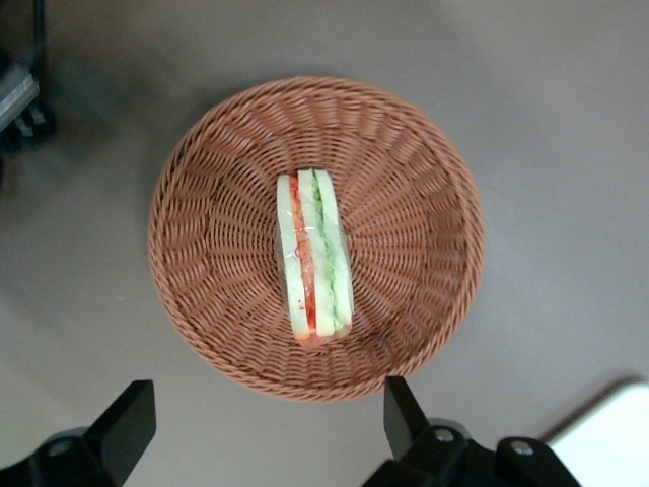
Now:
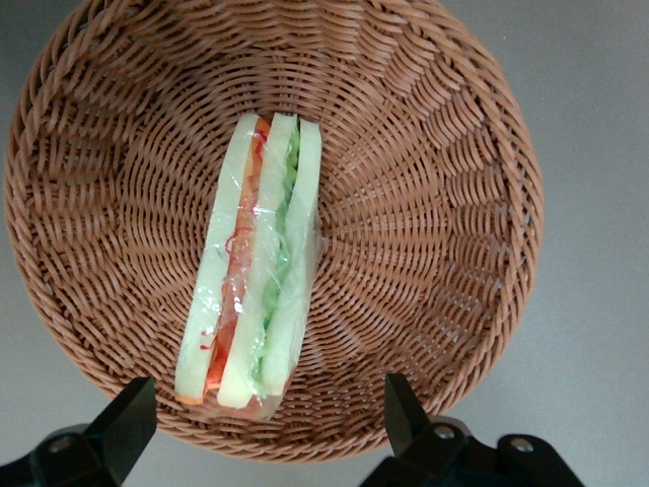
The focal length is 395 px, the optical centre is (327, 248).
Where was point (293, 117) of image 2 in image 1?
[310, 170]
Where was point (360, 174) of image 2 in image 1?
[359, 192]
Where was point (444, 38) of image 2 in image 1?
[385, 105]
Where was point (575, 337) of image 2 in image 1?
[537, 261]
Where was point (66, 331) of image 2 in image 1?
[201, 342]
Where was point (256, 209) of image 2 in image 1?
[305, 229]
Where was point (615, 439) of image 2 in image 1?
[592, 328]
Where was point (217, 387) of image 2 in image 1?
[314, 328]
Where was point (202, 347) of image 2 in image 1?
[301, 308]
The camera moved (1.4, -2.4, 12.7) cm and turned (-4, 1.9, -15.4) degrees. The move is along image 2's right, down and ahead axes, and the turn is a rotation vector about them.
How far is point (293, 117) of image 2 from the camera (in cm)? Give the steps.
Same point in image 1: (310, 170)
Lens distortion: small
Without the rotation = (310, 170) rotated by (4, -1.9, 15.4) degrees = (322, 138)
Disparity in x = 322 - 293 = 29 px
Pixels from centre = 322 - 327 = -5 px
Depth = (focal length × move right - pixels from centre × move ahead) / disparity = (395 × 1.4 - (-5) × 12.7) / 29 = (553 - (-63.5)) / 29 = 616.5 / 29 = 21.3 cm
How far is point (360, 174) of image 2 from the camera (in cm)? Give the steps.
Same point in image 1: (359, 192)
Lens distortion: small
Without the rotation = (359, 192) rotated by (4, -1.9, 15.4) degrees = (364, 173)
Disparity in x = 364 - 360 = 4 px, too small to triangulate
Depth by eye ≈ 23.8 cm
